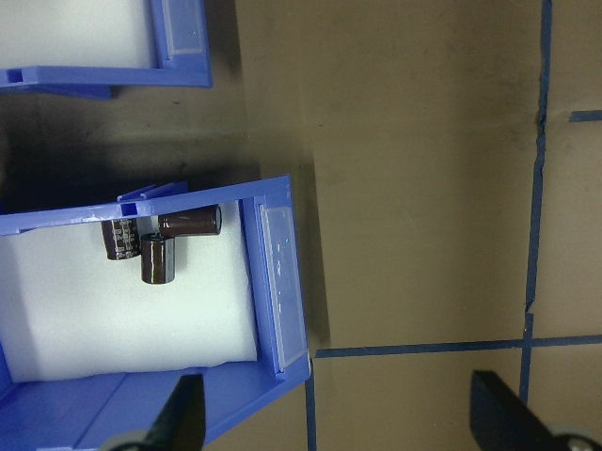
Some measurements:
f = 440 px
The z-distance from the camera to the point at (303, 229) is 44.7 centimeters.
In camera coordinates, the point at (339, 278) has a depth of 45.8 centimeters.
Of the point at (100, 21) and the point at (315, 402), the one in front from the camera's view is the point at (100, 21).
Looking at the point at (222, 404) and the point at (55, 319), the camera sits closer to the point at (222, 404).
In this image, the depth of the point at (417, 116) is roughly 42.4 centimeters.
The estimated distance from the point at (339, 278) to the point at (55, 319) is 29.1 centimeters.
